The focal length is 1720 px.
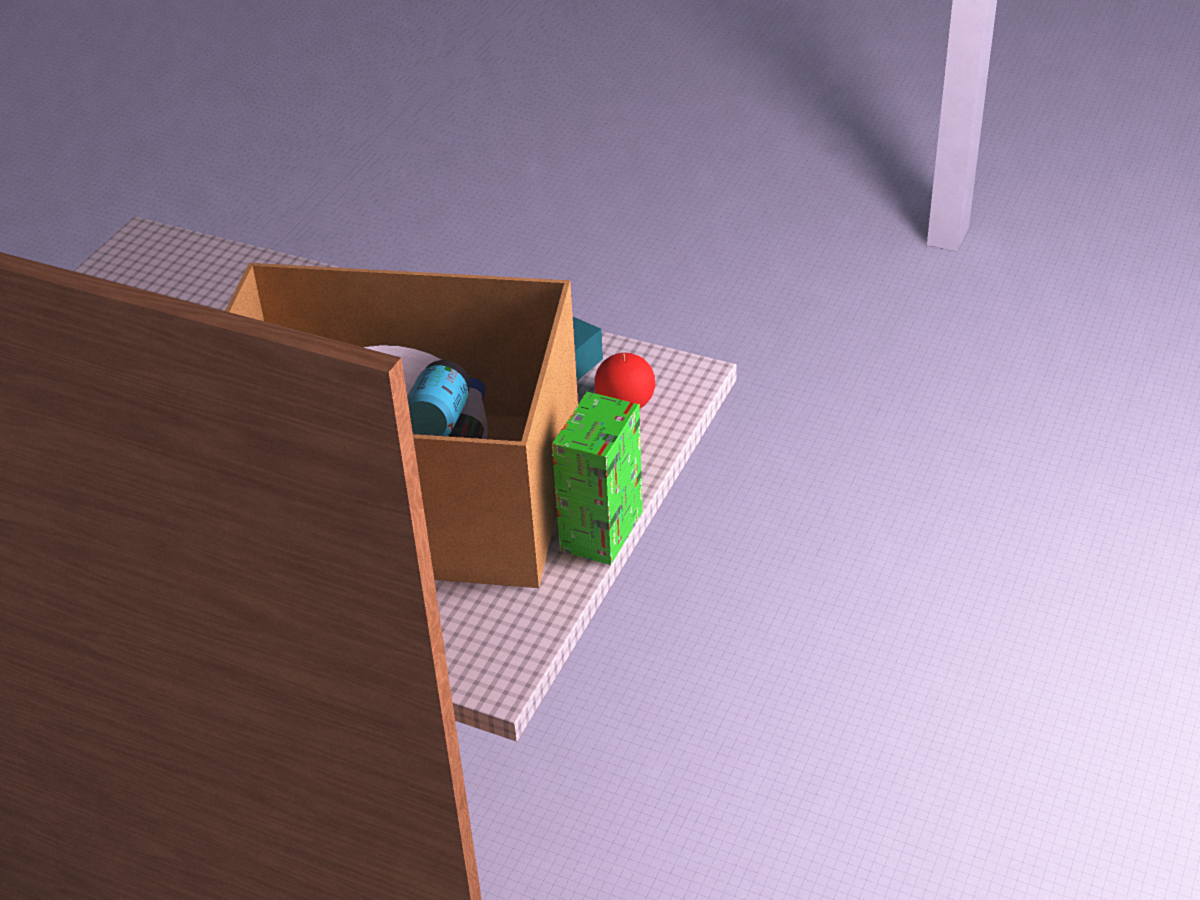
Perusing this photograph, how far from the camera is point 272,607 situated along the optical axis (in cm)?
161.8

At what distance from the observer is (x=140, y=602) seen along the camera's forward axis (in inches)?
67.46

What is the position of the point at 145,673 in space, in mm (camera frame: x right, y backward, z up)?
(-476, -1800, -234)

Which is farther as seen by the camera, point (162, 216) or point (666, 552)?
point (162, 216)

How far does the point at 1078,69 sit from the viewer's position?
414.5cm

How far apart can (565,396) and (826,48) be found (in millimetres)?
2454

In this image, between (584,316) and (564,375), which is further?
(584,316)

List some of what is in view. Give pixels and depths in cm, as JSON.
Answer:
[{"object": "box", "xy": [598, 477], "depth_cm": 191.8}]

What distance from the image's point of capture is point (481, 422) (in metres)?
2.024

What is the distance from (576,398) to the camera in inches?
85.47

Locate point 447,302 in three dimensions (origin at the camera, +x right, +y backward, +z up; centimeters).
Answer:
(-18.6, -210.0, 18.0)

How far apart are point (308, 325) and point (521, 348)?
271 millimetres

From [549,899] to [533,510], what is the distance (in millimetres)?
799

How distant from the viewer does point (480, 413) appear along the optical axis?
202.6cm

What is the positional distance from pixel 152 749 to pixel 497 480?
0.486 meters

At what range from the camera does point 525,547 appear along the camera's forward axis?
1941 millimetres

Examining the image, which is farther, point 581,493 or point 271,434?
point 581,493

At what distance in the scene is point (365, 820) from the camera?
180.1cm
